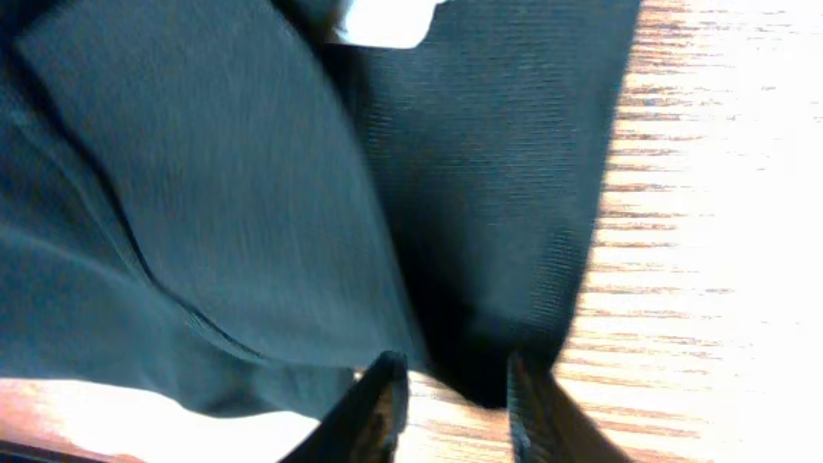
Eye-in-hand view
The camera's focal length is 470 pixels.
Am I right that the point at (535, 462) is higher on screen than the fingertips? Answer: no
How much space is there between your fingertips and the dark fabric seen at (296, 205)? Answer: around 6.4 centimetres
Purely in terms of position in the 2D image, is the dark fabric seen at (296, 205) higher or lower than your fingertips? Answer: higher
